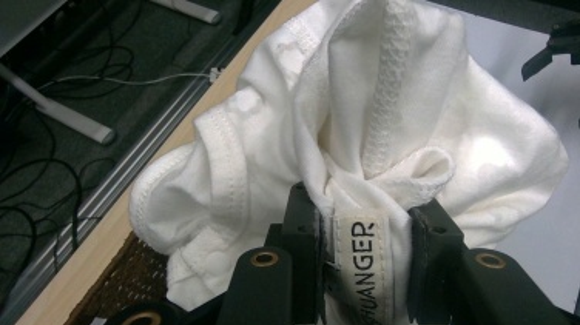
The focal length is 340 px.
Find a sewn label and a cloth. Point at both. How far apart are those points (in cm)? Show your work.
Sewn label: at (360, 227), depth ≈ 8.5 cm
Cloth: at (375, 150), depth ≈ 9.6 cm
Gap across the image ≈ 2.1 cm
Depth gap = 9.6 - 8.5 = 1.1 cm
Distance = √(gap across the image² + depth gap²) = √(2.1² + 1.1²) = 2.4 cm
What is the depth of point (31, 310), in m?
0.436
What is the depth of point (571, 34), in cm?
39.1
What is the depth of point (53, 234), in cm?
118.7
